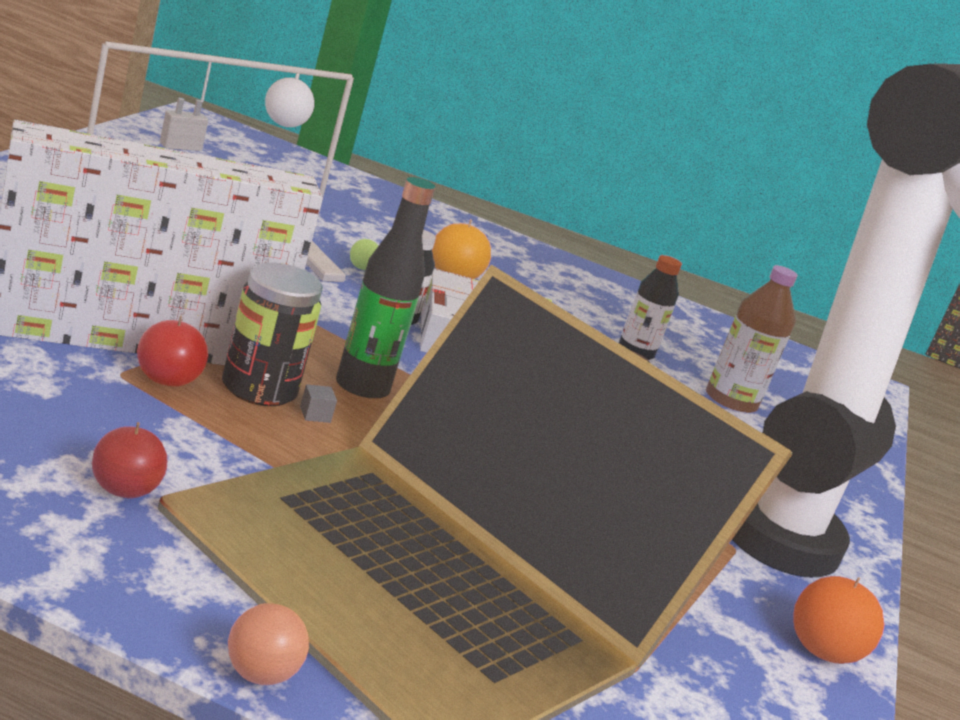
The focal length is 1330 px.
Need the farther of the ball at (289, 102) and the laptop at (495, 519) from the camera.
the ball

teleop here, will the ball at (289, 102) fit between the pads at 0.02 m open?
no

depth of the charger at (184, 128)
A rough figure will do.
1.5 m

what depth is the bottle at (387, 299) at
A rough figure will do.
1.3 m

